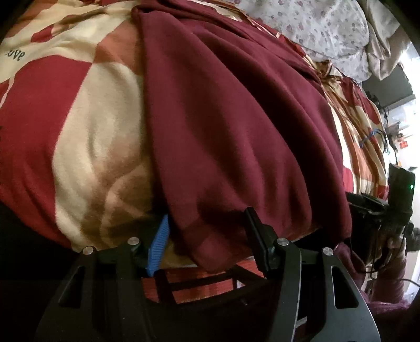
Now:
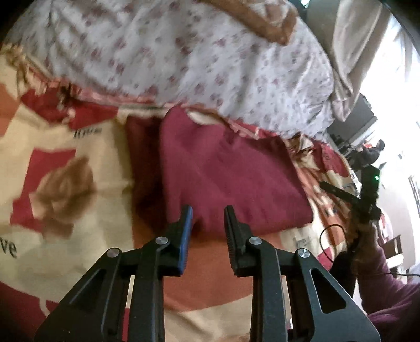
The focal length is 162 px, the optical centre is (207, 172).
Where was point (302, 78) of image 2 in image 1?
[330, 11]
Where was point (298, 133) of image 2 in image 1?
[327, 60]
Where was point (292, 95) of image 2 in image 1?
[321, 23]
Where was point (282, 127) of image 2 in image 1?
[308, 45]
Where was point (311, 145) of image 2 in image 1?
[340, 76]
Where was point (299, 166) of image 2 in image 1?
[326, 88]
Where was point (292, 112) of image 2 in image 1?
[320, 37]
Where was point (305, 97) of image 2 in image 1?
[337, 34]
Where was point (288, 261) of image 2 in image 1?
on the gripper
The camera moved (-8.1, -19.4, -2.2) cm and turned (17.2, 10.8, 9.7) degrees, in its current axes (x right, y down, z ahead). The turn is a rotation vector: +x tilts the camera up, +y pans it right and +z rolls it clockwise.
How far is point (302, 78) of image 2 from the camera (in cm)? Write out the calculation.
Match in image 1: (330, 11)
Lens distortion: too large to triangulate
Estimated depth ≈ 49.6 cm
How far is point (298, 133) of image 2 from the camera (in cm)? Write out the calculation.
Match in image 1: (327, 60)
Lens distortion: too large to triangulate
Estimated depth ≈ 61.3 cm
